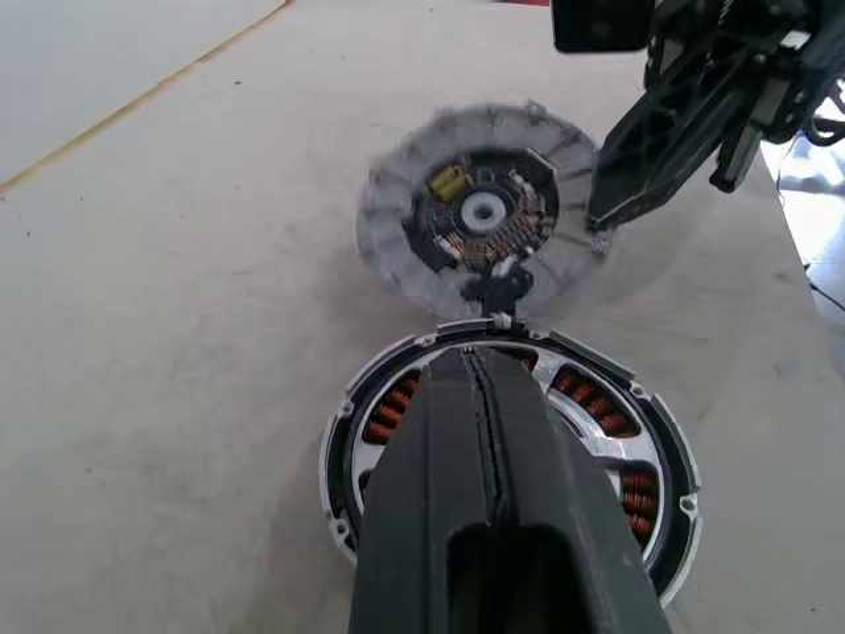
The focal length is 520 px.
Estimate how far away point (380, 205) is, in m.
0.184
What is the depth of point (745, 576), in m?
0.136
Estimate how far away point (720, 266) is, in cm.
22.3
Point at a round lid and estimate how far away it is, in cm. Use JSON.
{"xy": [475, 213], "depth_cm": 17.9}
